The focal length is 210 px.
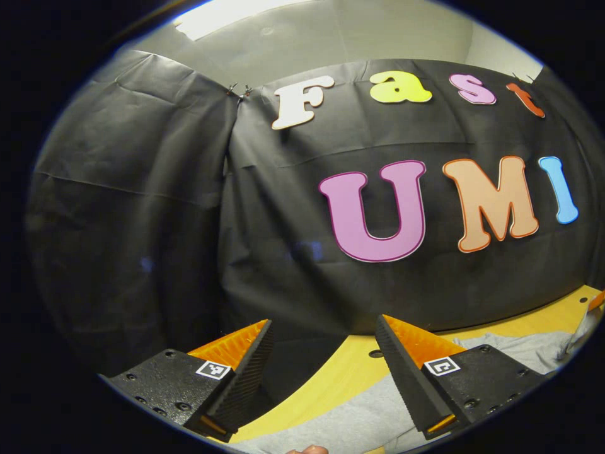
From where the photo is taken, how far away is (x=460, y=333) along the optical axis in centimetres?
40.5

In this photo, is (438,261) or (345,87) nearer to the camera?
(438,261)

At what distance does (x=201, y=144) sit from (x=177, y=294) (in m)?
0.569

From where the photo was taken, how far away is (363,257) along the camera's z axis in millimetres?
575

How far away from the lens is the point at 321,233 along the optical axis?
0.631 meters

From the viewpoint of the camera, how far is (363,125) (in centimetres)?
59.1

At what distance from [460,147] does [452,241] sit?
0.349m

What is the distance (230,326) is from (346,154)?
0.811 m

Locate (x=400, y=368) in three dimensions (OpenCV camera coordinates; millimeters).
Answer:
(49, 86, 72)

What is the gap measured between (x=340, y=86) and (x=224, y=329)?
1.179m

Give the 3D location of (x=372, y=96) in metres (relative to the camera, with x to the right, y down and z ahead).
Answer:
(0.246, -0.566, 0.579)

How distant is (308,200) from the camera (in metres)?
0.654

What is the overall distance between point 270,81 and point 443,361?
1.288 m

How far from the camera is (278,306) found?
656 mm

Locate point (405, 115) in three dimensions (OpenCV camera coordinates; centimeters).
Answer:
(34.0, -44.2, 52.6)

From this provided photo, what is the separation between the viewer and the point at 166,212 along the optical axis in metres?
0.483

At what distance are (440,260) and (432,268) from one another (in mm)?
36

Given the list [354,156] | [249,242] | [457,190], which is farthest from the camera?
[249,242]

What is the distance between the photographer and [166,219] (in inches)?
18.86

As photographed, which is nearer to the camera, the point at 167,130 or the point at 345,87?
the point at 167,130

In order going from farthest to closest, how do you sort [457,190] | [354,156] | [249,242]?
1. [249,242]
2. [354,156]
3. [457,190]

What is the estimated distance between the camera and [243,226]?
2.325 feet

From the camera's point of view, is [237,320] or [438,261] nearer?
[438,261]
